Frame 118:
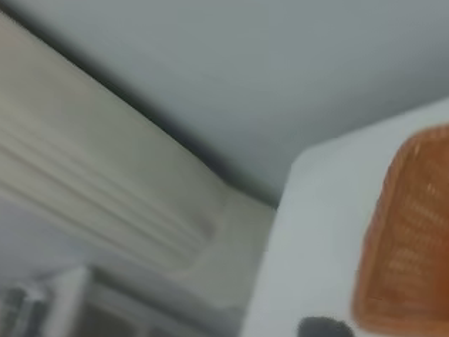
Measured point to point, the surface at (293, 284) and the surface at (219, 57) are 268 millimeters apart.
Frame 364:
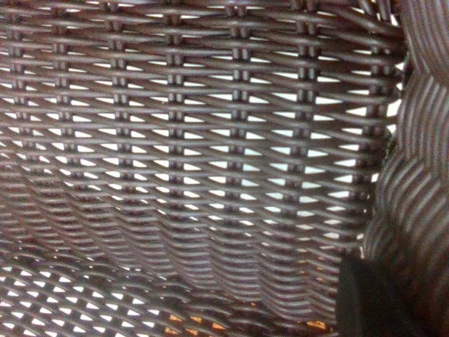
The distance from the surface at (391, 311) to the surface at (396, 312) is 1 millimeter.
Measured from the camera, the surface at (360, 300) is 99 millimeters away.
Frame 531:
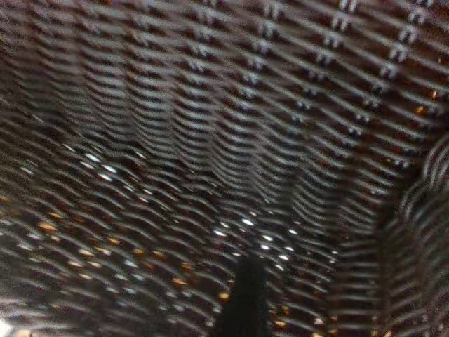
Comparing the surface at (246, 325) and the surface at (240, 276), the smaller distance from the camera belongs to the surface at (246, 325).
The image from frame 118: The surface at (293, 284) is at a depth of 972 millimeters.
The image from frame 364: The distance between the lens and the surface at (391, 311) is 93 millimeters.
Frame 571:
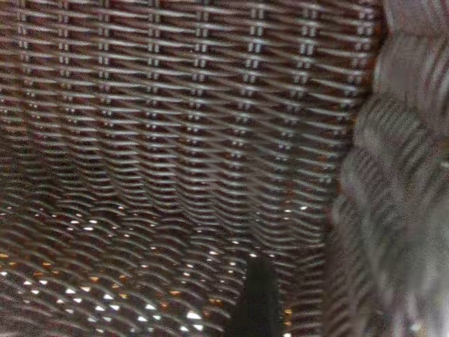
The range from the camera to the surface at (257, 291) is 101 millimeters.
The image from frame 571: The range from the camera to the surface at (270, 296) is 100 millimeters.
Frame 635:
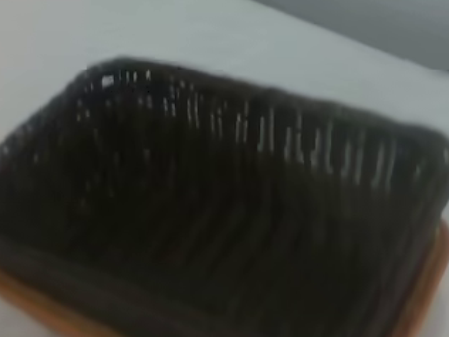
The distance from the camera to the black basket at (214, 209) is 684 millimeters.
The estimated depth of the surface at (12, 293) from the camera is 548 millimeters.
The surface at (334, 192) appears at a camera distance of 628 millimeters.
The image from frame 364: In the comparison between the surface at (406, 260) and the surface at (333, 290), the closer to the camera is the surface at (406, 260).
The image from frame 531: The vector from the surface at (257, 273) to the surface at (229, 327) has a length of 28 millimeters.
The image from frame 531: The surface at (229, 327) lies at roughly 87 millimeters from the camera.
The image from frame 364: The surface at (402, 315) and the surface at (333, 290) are 92 millimeters apart.
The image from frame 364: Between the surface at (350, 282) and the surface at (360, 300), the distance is 13 millimeters.
